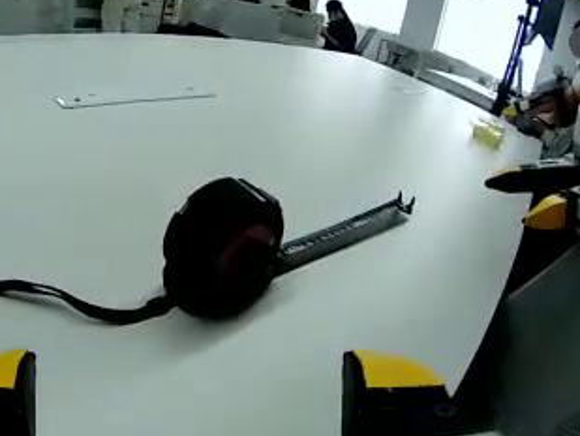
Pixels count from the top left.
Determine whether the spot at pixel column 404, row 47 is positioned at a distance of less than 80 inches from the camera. no
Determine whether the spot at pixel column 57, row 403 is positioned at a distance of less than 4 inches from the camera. no
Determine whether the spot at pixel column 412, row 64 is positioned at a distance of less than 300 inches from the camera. yes
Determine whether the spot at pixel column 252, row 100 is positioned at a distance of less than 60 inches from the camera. yes
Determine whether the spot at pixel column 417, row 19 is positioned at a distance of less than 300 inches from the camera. yes
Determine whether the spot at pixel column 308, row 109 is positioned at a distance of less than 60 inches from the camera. yes
